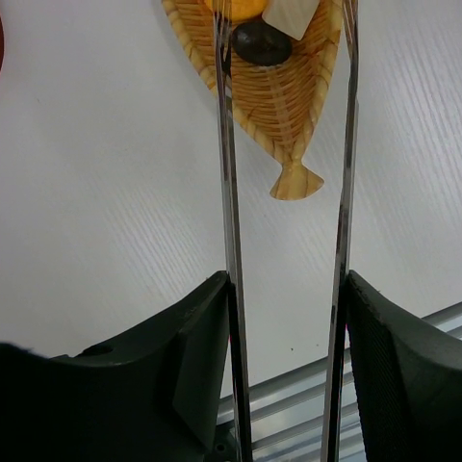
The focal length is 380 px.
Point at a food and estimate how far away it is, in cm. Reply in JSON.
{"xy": [260, 43], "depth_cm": 22.3}
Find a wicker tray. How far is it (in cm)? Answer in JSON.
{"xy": [279, 100], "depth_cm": 23.5}
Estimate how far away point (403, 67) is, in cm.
24.9
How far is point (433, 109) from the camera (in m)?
0.256
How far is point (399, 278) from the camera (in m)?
0.290
